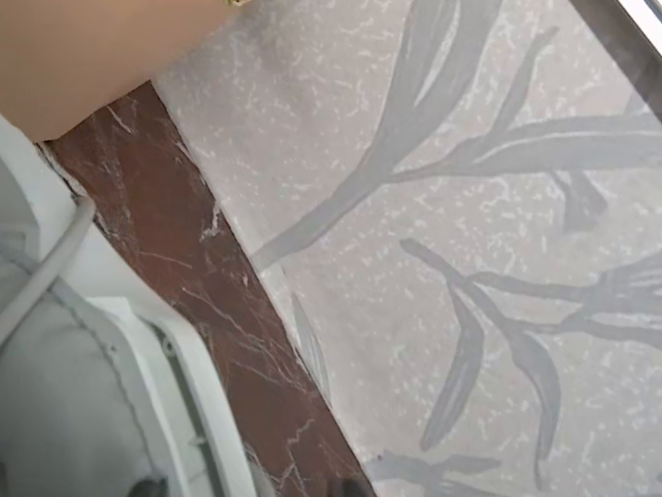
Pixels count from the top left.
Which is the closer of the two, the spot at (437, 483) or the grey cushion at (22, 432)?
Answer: grey cushion at (22, 432)
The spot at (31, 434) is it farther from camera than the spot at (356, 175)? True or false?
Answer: False.
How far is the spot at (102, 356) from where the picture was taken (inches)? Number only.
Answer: 4.9
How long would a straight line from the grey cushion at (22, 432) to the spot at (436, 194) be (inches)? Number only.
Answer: 20.8
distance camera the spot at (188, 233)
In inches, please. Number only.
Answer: 22.9
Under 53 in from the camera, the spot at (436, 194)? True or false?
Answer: True.
